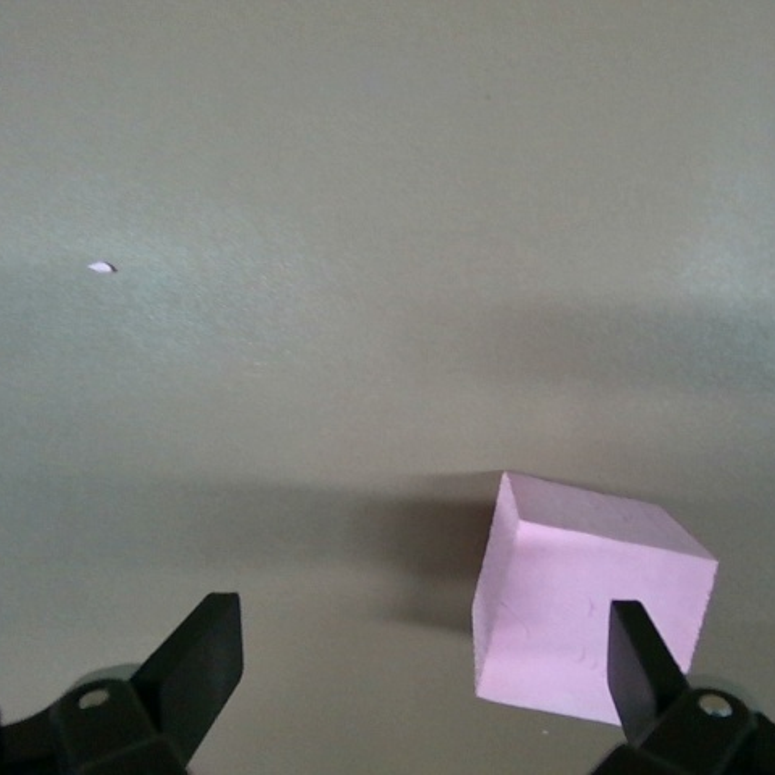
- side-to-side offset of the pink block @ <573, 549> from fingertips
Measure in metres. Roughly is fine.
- Right 0.04 m
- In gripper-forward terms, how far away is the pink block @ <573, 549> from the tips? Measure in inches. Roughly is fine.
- 1 in
